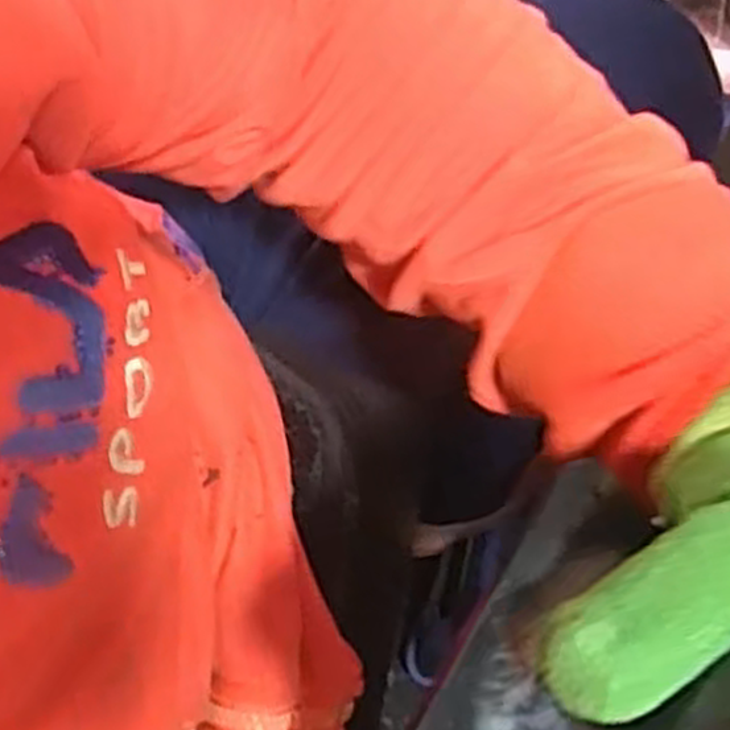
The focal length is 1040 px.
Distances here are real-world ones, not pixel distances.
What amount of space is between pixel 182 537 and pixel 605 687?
0.113 m

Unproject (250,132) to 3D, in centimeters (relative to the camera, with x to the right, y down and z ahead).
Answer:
(-3.2, -6.4, 28.3)

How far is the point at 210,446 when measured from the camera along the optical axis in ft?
1.106

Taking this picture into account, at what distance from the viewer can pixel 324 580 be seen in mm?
379

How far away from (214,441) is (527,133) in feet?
0.471

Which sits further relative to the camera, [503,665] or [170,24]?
[170,24]

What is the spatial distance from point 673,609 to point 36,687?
0.123 metres

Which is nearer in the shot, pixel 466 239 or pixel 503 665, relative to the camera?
pixel 503 665

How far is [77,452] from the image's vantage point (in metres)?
0.210

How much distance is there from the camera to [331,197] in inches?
11.86

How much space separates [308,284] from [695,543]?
268mm

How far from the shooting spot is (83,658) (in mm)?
220

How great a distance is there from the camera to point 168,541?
24.4 centimetres

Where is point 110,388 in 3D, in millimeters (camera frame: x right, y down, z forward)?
(-53, 5, 215)

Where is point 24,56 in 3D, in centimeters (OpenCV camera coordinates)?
(-5.5, -5.0, 16.5)

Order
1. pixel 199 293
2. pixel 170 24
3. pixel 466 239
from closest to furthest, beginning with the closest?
pixel 170 24 < pixel 466 239 < pixel 199 293

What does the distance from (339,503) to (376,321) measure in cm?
9.3

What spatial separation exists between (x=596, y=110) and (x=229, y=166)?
4.08 inches

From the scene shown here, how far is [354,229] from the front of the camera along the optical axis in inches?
11.91

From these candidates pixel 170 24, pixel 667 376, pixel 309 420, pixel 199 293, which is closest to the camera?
pixel 170 24

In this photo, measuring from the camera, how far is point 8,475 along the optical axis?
7.68 inches

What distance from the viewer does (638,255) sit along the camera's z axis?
251mm

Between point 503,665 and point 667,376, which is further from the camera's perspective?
point 667,376
